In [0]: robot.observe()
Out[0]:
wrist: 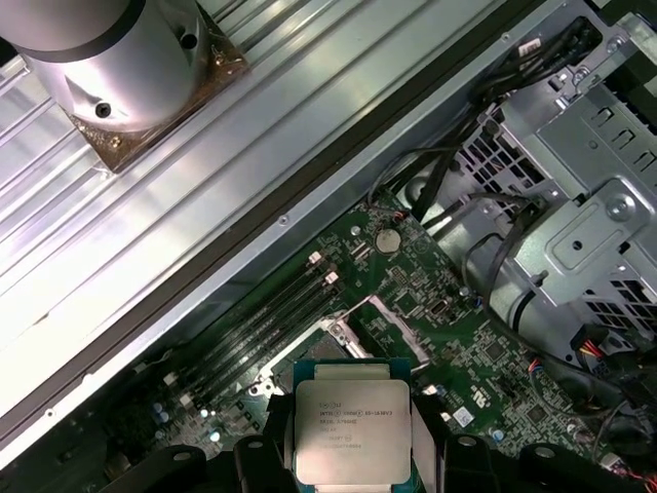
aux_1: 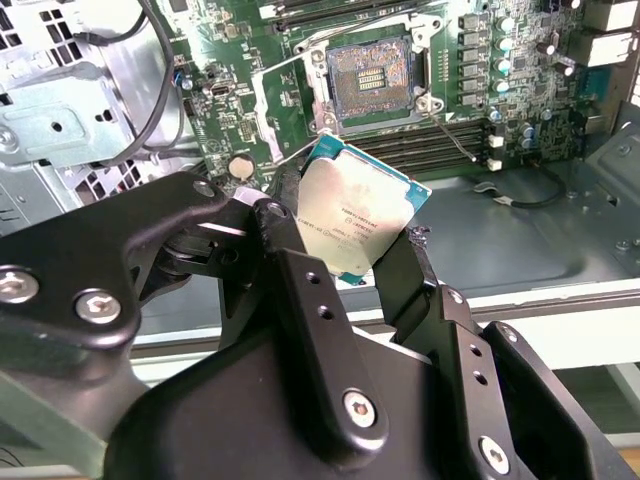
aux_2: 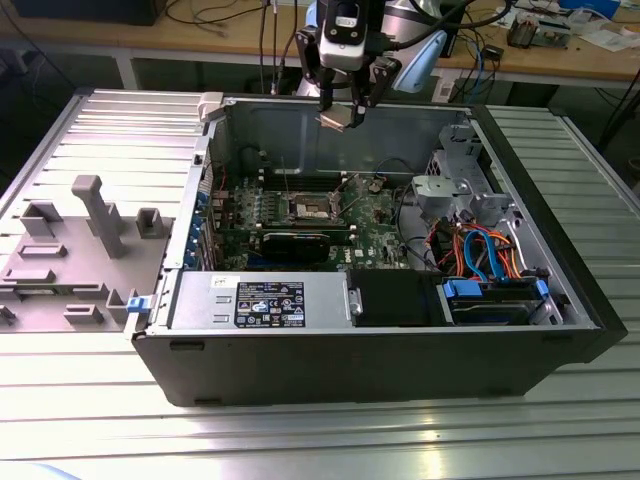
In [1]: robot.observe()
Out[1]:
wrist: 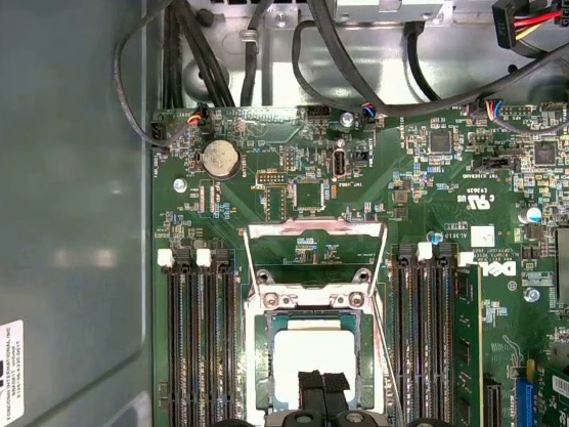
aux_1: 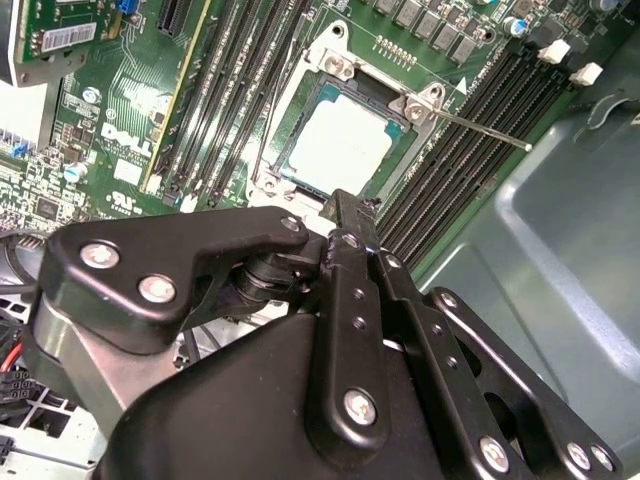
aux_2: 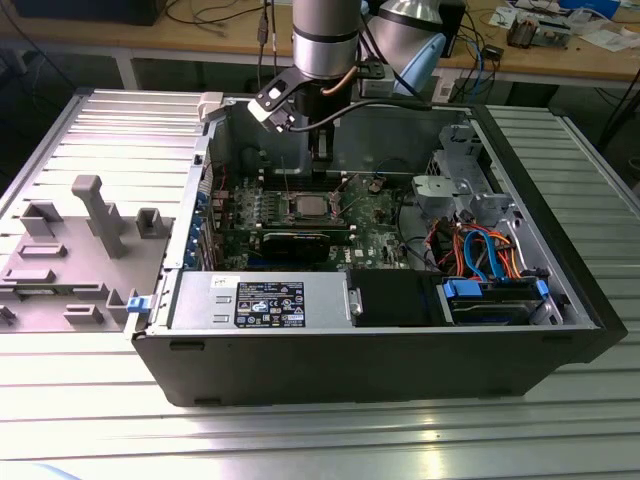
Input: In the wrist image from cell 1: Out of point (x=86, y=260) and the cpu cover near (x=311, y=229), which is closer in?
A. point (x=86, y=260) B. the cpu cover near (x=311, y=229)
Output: A
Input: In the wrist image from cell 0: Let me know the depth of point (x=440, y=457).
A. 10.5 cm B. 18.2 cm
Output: A
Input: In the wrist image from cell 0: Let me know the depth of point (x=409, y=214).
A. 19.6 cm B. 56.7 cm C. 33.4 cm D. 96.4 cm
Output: C
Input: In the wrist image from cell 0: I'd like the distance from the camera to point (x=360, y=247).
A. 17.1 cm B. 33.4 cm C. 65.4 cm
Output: B
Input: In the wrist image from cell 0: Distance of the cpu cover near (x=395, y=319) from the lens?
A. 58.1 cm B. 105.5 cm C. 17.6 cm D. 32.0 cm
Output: D
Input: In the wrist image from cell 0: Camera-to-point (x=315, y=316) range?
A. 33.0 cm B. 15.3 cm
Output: A
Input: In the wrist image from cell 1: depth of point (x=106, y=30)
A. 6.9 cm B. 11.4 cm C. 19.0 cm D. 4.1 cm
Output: C
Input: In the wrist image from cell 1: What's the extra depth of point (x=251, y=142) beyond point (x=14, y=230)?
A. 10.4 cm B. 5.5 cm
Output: A
